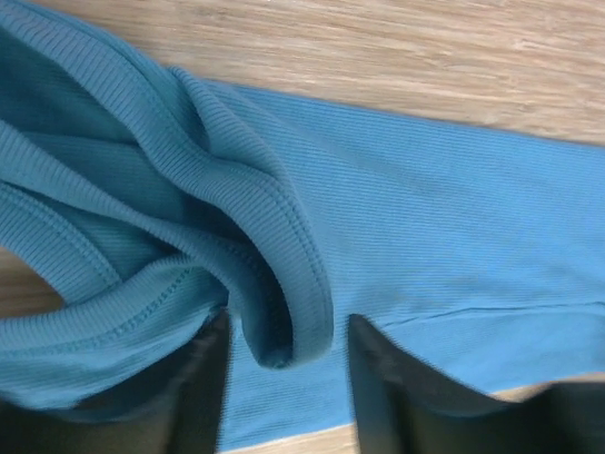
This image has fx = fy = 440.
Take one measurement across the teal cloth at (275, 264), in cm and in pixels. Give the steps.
Actual span: about 17.2 cm
Edges: (238, 446), (310, 100)
Apparent span = sqrt((310 - 238)^2 + (446 - 100)^2) = 353 px
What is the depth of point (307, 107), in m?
0.177
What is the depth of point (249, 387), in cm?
21.5
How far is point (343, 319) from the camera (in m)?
0.212
